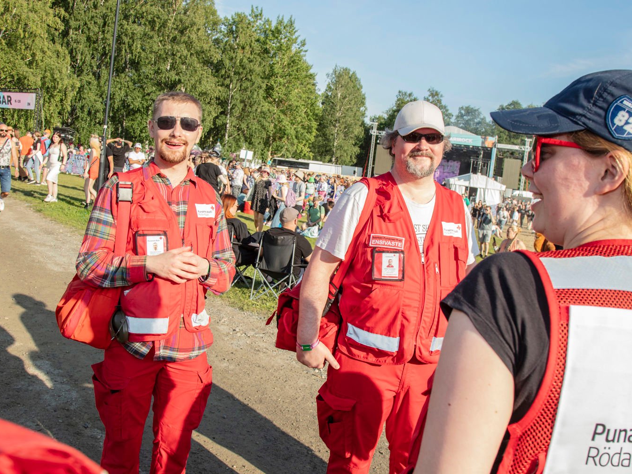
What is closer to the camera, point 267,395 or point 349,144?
point 267,395

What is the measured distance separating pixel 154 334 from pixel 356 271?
1176 millimetres

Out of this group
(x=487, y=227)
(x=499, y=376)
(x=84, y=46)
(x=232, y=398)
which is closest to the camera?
(x=499, y=376)

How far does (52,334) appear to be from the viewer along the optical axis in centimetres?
578

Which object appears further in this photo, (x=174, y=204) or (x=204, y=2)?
(x=204, y=2)

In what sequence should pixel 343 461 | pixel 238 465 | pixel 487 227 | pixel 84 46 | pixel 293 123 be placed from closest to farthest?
pixel 343 461
pixel 238 465
pixel 487 227
pixel 84 46
pixel 293 123

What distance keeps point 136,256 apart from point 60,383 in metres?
2.47

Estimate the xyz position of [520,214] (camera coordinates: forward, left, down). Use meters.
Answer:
(40.52, -15.81, -1.76)

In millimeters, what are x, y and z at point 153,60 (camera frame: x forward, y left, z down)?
(41495, 12833, -13947)

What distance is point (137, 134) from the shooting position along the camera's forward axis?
145 feet

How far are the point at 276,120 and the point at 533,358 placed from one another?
5727 centimetres

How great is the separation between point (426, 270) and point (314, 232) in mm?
12595

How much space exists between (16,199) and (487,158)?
6701 centimetres

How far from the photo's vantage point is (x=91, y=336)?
2871mm

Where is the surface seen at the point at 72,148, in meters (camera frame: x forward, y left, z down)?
(31.96, 14.79, -5.39)

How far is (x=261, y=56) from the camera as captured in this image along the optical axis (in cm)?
5034

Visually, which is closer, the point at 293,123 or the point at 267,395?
the point at 267,395

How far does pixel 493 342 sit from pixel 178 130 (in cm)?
265

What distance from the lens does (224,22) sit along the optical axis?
162 ft

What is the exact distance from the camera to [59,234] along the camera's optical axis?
35.8ft

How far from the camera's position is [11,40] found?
31050 millimetres

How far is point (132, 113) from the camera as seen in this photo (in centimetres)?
4360

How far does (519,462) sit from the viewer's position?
116cm
